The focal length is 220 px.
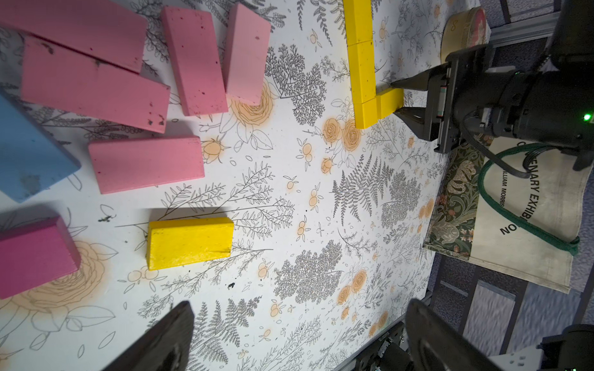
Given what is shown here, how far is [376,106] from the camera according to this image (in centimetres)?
28.3

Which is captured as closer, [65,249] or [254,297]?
[65,249]

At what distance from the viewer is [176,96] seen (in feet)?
0.505

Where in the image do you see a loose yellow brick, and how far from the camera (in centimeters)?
[190,242], 16.6 centimeters

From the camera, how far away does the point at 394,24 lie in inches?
11.67

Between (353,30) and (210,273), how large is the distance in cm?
27.4

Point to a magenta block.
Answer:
[27, 259]

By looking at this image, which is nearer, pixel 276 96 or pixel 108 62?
pixel 108 62

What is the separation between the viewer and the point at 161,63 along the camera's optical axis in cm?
14.5

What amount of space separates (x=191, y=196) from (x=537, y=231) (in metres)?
0.580

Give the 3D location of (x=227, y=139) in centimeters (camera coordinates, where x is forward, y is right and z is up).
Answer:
(18.4, -5.9, 3.6)

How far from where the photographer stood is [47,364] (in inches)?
5.44

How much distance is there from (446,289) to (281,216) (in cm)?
70.6

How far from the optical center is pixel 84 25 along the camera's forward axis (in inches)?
4.34

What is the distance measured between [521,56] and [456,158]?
0.333 m

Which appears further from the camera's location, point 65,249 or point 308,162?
point 308,162

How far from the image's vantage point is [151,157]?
13.9cm

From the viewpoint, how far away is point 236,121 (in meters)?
0.186

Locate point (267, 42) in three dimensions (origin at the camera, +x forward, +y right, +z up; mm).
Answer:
(173, -24, 106)
